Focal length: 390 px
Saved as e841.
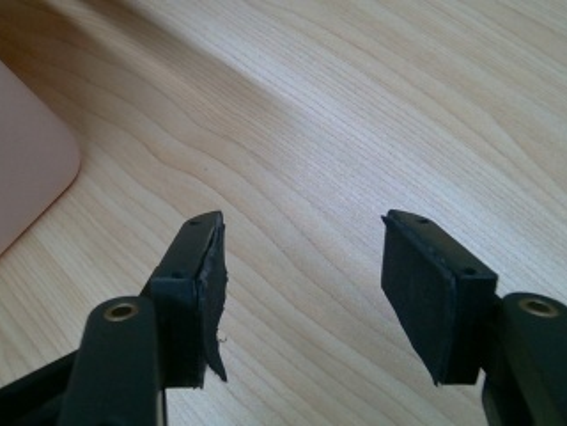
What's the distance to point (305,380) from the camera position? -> 0.159m
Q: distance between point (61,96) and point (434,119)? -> 0.201m
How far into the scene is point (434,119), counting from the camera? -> 0.195m
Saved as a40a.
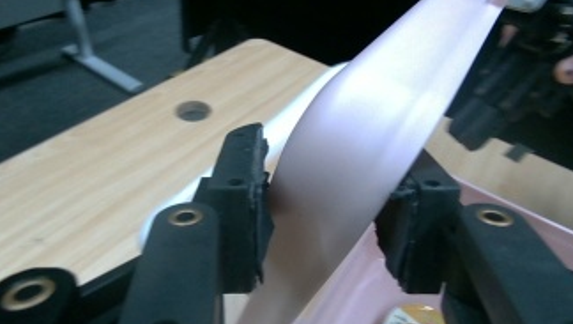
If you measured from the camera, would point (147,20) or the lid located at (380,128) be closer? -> the lid located at (380,128)
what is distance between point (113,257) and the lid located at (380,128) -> 0.349m
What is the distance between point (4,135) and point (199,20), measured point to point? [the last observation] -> 0.824m
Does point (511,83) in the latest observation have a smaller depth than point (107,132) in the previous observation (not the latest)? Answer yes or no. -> no
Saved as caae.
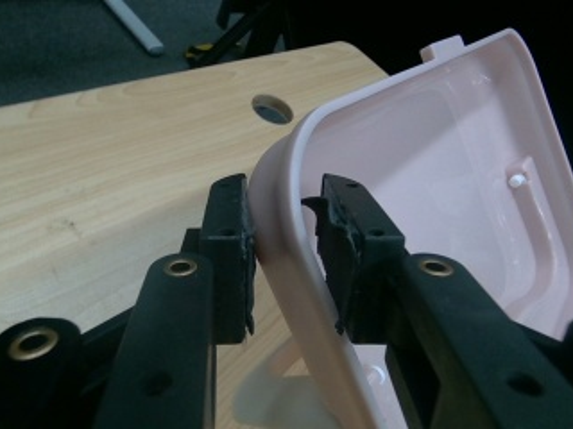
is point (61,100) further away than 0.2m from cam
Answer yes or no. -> yes
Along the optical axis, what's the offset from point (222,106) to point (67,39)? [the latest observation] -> 0.906m
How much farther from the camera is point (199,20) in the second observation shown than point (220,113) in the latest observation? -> 1.099m
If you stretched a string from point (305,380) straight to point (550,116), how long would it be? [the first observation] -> 0.173m
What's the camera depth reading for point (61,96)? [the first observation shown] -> 0.210m
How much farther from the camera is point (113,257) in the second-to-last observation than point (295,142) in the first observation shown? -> 0.169m
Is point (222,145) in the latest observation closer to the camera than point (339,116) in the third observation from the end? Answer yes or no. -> no
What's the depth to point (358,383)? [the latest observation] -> 0.102m
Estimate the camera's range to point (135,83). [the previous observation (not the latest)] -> 1.629m
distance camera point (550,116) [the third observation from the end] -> 0.194m
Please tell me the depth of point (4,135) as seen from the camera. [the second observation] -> 1.379m
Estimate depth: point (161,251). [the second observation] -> 0.065m
